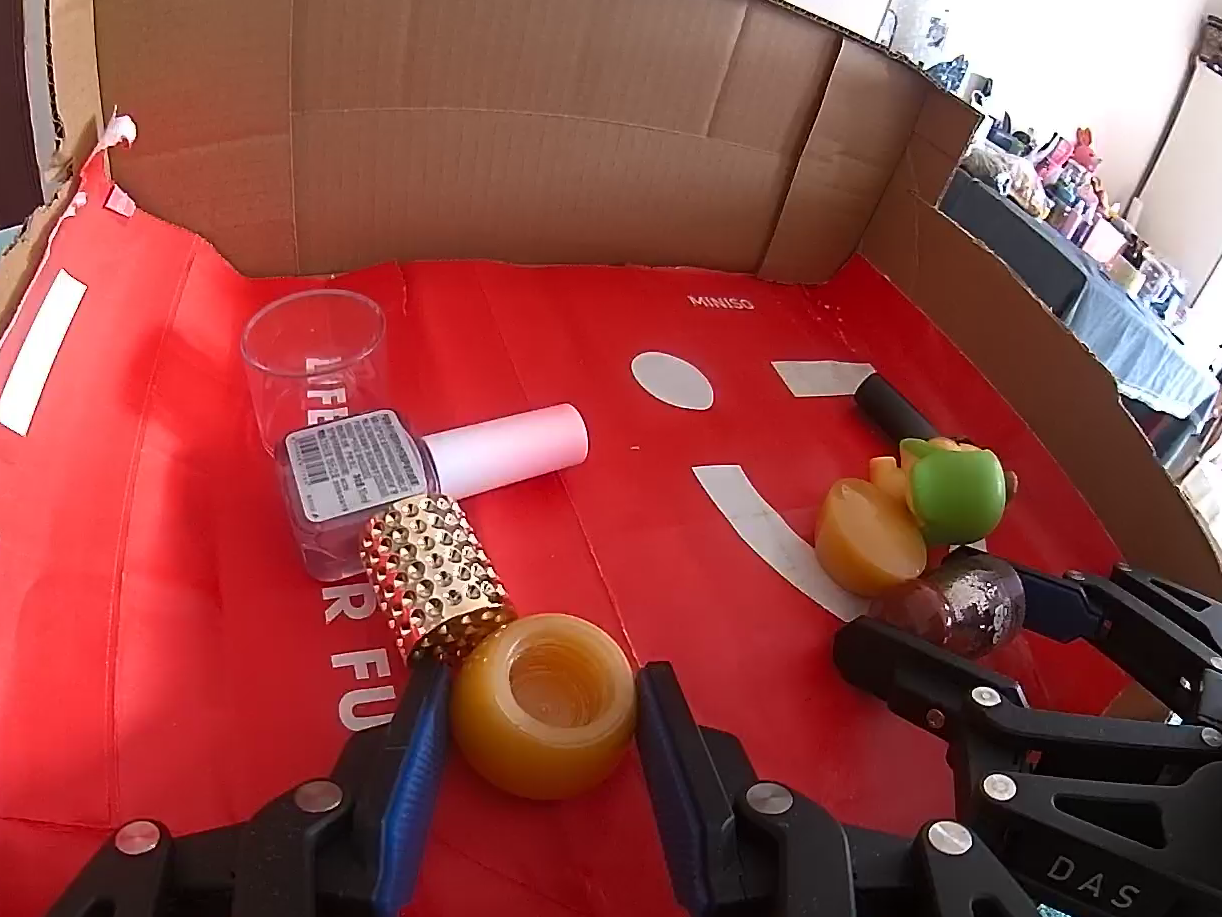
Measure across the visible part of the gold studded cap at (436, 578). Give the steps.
Actual size ≈ 2.4 cm
Edges: (381, 608), (485, 552)
Size in the image = sqrt((485 - 381)^2 + (608 - 552)^2) = 118 px
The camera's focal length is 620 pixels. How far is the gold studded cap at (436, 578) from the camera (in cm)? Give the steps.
Distance from the camera = focal length * actual size / size in the image = 620 * 2.4 / 118 = 12.6 cm
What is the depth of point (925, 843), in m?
0.063
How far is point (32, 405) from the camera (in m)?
0.109
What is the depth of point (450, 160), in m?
0.197
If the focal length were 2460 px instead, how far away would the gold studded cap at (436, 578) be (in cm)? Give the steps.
Distance from the camera = focal length * actual size / size in the image = 2460 * 2.4 / 118 = 50.0 cm
